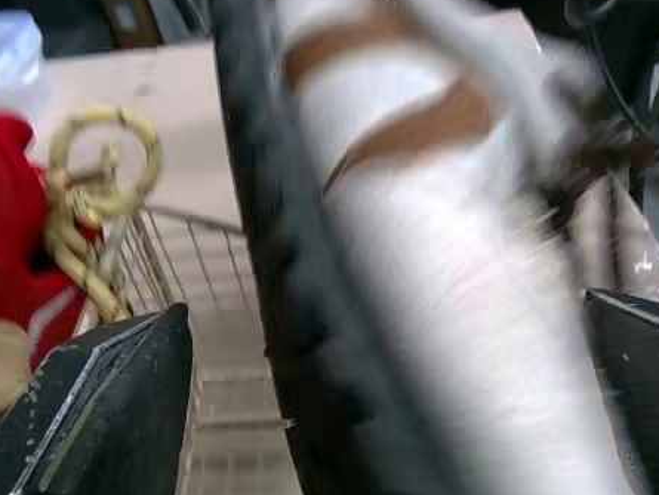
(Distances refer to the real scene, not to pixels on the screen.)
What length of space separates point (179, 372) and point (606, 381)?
0.222ft

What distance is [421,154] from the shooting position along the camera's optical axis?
0.09m

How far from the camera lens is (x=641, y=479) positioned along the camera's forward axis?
81 mm

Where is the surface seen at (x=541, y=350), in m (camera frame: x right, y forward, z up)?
(0.029, 0.080, -0.014)

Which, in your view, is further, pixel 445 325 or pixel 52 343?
pixel 52 343

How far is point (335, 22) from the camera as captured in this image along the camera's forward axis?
10.5 cm

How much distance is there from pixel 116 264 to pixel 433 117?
0.13 meters

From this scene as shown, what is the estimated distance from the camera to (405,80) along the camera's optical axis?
0.10 meters

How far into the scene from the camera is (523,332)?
0.08 meters

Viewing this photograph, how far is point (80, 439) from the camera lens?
0.197 feet

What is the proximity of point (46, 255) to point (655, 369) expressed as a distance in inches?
5.73

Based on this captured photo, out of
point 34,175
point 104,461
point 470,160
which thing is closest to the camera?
point 104,461

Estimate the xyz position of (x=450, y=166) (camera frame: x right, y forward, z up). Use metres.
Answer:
(0.019, 0.090, 0.012)

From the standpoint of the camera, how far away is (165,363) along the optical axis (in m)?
0.09

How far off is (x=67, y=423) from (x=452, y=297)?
0.05m

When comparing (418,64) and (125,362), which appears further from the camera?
(418,64)

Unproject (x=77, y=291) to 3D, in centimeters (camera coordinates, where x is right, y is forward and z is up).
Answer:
(-7.2, 16.4, -1.2)

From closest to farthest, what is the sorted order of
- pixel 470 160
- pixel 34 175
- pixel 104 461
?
pixel 104 461 < pixel 470 160 < pixel 34 175

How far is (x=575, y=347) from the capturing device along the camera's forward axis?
0.282 ft

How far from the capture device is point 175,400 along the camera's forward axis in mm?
88
